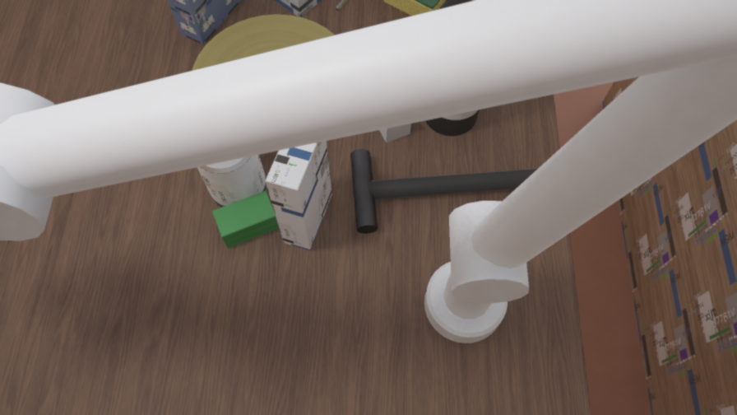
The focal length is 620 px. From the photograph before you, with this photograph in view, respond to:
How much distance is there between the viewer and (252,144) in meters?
0.346

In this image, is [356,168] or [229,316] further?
[356,168]

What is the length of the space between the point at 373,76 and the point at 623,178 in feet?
0.643

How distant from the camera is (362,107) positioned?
0.322 meters

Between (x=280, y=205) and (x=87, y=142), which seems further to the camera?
(x=280, y=205)

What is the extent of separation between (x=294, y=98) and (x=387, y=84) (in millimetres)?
49

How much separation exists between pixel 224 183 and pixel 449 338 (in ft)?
1.051

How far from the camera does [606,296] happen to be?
4.611ft

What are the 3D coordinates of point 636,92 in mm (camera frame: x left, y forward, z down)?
(-161, 374, -69)

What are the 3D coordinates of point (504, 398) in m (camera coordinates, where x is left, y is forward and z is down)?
(-0.154, 0.706, 0.216)

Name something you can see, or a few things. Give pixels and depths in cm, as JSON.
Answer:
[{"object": "box", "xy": [300, 192], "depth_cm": 65.0}, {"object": "block", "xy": [246, 219], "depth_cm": 76.2}, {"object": "hammer", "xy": [418, 187], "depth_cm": 79.7}]

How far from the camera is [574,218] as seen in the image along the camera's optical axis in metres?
0.464

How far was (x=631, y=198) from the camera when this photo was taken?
4.703 ft

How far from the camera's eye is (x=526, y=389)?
71.0 cm

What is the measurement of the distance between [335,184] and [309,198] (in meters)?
0.131

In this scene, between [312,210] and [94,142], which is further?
[312,210]

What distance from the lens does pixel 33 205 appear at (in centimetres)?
38.5

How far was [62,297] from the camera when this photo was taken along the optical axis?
75.6 cm
